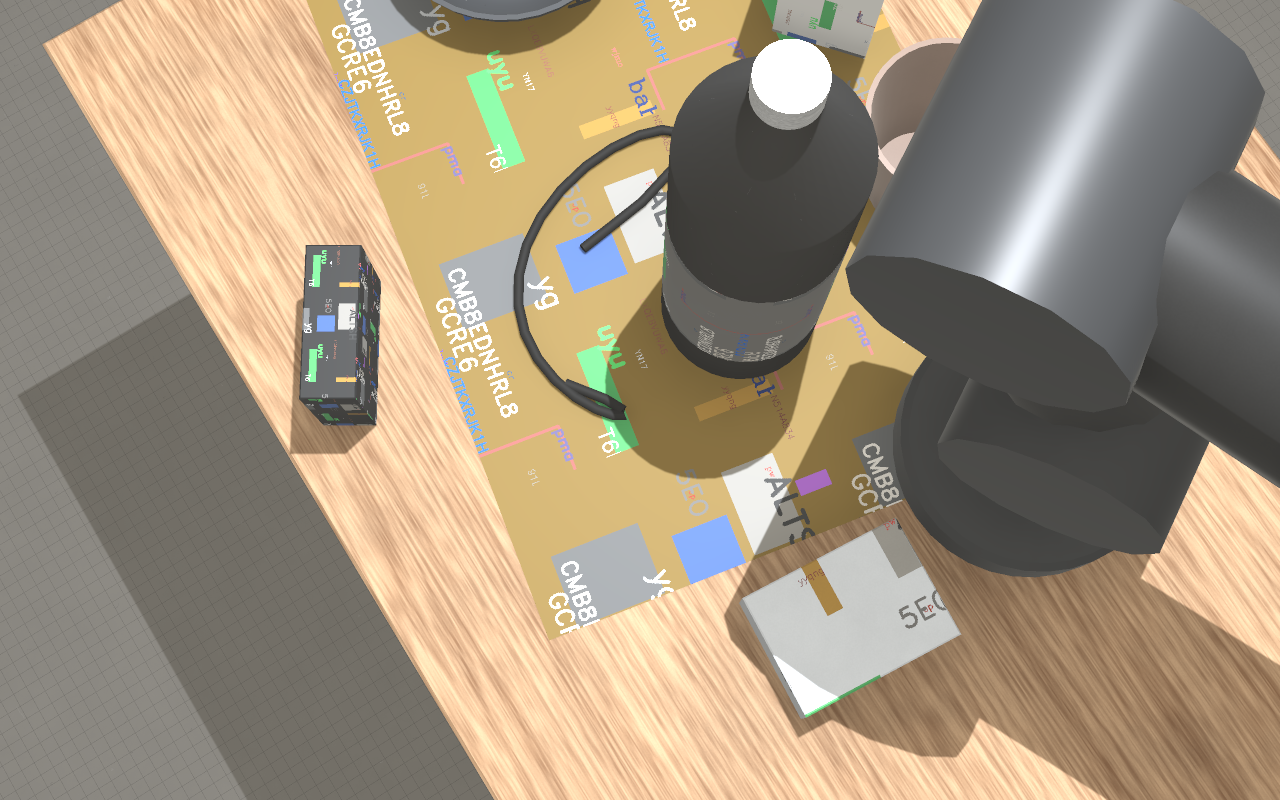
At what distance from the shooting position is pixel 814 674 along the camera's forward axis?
84.3 centimetres

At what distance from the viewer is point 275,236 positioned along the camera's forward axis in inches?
36.33

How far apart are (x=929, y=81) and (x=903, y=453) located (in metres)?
0.20

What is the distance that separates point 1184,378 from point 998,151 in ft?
0.34

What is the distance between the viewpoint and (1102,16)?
21.59 inches

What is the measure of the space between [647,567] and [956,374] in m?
0.20

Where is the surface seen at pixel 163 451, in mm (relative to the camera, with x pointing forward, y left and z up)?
(1691, 493, -53)

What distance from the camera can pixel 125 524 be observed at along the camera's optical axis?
1674 millimetres

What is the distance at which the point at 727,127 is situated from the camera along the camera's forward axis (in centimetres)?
64.7

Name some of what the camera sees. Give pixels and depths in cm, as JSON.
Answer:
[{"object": "box", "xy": [340, 335], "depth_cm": 83.9}]

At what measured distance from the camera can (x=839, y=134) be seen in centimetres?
64.9

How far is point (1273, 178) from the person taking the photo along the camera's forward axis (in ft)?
3.06

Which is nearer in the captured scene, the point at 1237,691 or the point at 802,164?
the point at 802,164

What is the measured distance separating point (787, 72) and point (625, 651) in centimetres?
37.2

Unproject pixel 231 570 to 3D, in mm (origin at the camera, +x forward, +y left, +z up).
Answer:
(1664, 416, -174)

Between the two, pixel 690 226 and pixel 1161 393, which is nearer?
pixel 1161 393

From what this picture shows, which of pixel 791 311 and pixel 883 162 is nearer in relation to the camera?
pixel 791 311

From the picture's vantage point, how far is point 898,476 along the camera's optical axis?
0.89m
